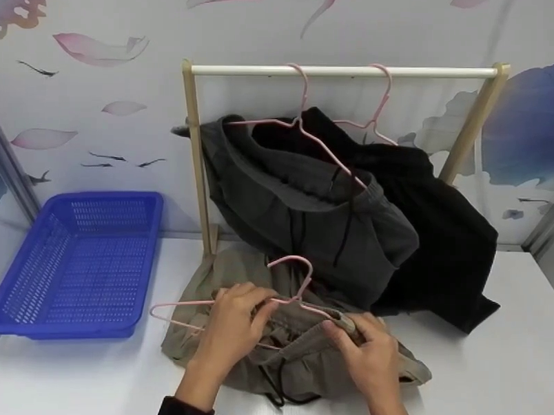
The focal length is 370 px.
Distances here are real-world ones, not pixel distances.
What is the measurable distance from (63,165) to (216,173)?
35.8 cm

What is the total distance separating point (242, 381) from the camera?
0.626 m

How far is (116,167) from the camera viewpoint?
0.788 meters

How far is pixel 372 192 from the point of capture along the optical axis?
54.2 centimetres

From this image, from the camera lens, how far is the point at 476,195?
853 millimetres

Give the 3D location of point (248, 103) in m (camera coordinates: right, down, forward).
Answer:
(-0.055, -0.196, 0.688)

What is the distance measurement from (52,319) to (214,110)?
0.527 m

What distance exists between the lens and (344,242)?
1.917ft

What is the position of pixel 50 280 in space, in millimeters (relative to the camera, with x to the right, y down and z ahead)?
(-487, 157, 739)

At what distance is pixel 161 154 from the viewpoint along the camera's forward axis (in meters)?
0.766

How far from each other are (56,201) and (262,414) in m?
0.633

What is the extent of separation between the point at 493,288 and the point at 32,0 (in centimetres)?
101.7

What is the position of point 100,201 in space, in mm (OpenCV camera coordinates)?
(-421, -15, 835)

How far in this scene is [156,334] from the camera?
686mm

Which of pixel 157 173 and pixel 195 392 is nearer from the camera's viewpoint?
pixel 195 392

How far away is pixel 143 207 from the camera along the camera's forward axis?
2.763ft

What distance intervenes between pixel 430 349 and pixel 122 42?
2.584 ft

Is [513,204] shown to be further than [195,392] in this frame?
Yes

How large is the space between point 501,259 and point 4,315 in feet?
3.408

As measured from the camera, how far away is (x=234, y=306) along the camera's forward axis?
479 millimetres
